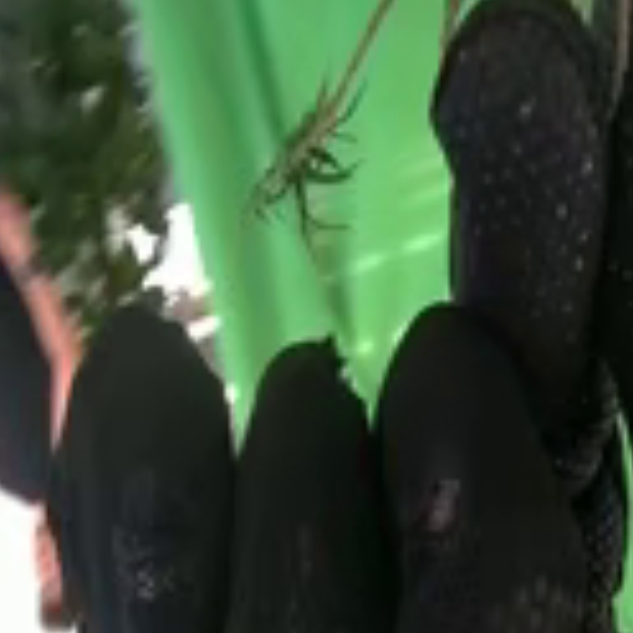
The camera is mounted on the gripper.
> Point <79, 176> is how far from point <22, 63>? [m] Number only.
0.342
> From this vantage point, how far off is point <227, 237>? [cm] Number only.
137.5
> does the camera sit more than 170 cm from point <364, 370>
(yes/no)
no
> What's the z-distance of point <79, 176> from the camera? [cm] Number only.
285.8
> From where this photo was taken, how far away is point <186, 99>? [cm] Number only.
132.8
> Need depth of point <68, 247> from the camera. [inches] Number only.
115.1
